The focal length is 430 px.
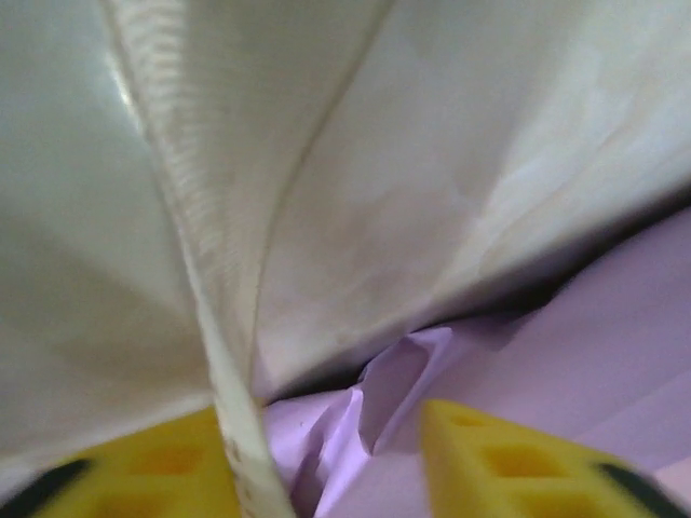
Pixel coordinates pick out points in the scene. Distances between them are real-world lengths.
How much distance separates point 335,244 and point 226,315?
2.1 cm

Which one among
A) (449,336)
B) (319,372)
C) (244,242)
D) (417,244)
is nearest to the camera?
(244,242)

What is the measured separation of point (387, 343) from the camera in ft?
0.452

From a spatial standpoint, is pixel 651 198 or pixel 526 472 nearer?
pixel 526 472

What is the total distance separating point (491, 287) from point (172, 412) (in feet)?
0.322

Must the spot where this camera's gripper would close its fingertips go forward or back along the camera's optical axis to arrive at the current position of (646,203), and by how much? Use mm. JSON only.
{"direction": "forward", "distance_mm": 34}

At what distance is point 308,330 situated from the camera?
93 mm

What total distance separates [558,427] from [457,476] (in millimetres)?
97

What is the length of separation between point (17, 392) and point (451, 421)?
71 mm

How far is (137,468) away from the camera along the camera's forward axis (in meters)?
0.064

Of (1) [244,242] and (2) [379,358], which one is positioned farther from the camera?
(2) [379,358]

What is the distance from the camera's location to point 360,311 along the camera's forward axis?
9.7 centimetres

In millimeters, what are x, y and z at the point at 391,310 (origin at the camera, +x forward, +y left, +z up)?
(108, -13, -12)

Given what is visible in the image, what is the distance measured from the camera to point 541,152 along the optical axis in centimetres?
7.1

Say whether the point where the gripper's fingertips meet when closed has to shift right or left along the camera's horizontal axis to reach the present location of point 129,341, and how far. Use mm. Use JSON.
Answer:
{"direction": "left", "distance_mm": 32}

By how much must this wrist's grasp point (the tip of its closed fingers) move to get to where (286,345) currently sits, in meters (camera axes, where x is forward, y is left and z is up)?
(0.002, 0.012, 0.016)

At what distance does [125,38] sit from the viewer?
0.030 m

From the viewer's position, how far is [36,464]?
0.300 ft

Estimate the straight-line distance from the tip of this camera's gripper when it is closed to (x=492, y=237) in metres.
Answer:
0.053

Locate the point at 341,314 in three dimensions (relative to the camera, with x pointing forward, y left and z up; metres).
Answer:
(0.093, -0.001, -0.011)

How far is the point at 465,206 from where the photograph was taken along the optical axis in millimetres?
76

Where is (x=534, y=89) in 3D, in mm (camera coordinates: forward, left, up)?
(55, -26, 23)

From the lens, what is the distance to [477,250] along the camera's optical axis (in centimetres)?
9.9

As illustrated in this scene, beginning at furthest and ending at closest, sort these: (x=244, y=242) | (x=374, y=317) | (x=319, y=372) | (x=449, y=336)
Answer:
(x=449, y=336)
(x=319, y=372)
(x=374, y=317)
(x=244, y=242)

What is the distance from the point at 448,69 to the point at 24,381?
0.071m

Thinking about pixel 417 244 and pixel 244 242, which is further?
pixel 417 244

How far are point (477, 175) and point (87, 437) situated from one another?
9.4 cm
